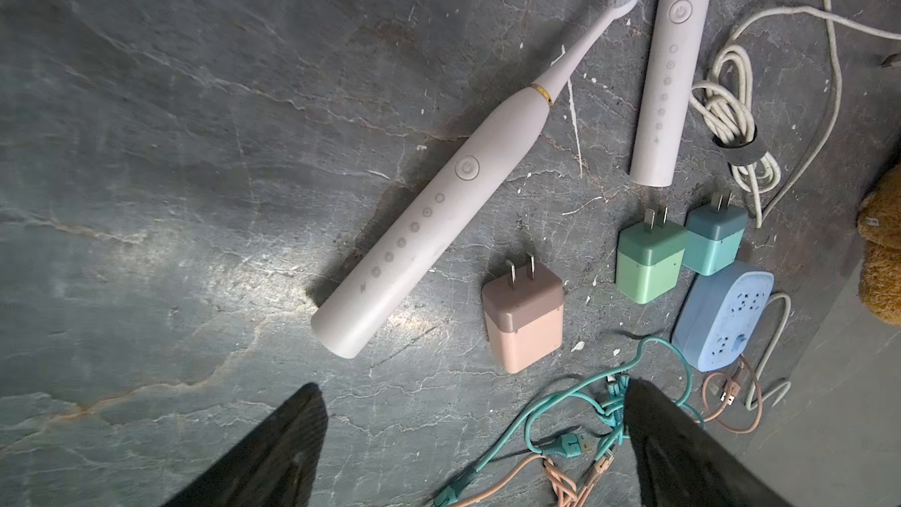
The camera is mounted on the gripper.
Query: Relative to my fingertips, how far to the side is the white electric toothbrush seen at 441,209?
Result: 0.6 in left
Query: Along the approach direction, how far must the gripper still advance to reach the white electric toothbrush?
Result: 2.5 in
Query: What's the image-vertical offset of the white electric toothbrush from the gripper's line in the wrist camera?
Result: 1.1 in up
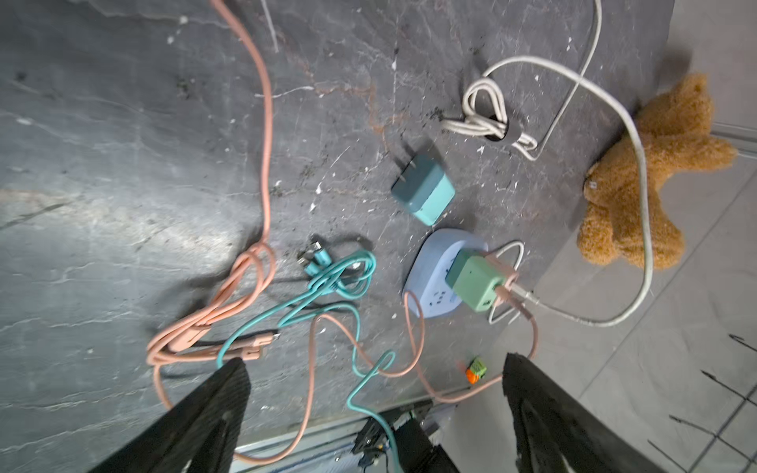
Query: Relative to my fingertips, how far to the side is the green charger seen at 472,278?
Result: 3.7 in right
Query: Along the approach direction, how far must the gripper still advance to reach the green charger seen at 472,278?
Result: 5.8 in
